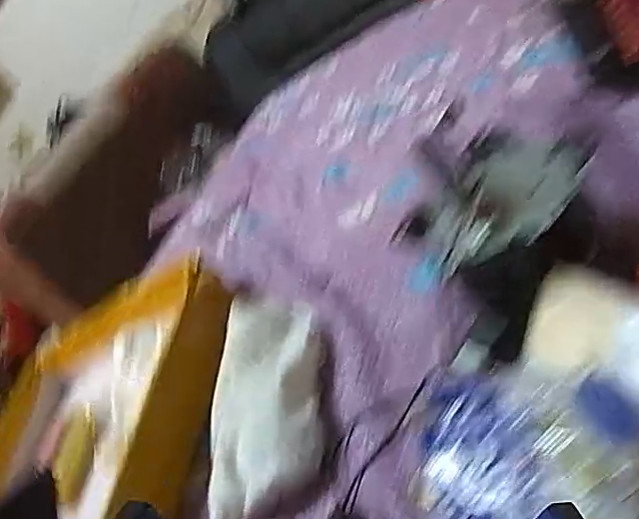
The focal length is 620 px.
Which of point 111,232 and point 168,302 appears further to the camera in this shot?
point 111,232

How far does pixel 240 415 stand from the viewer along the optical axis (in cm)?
26.0

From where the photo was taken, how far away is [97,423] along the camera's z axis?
40.3 cm

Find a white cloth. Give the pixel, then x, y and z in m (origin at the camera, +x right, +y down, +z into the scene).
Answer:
(267, 405), at (-0.022, 0.061, 0.253)

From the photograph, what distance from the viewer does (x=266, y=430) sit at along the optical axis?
244mm

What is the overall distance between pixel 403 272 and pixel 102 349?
29.2 centimetres

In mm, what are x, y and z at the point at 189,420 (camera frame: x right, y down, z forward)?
(-71, 86, 319)

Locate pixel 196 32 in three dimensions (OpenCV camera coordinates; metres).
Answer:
(-0.416, -0.777, 1.955)

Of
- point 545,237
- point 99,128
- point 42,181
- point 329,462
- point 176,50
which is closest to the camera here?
point 545,237

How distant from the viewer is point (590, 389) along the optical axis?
13.9 cm

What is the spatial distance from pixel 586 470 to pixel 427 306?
0.146m

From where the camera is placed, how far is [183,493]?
0.296m

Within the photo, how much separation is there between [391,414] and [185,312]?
0.161m

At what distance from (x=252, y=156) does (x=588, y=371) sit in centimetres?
56.4

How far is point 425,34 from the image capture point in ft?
1.903

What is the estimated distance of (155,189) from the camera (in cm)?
169.4

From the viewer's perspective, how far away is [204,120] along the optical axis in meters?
1.901

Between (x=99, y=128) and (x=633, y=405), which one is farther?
(x=99, y=128)
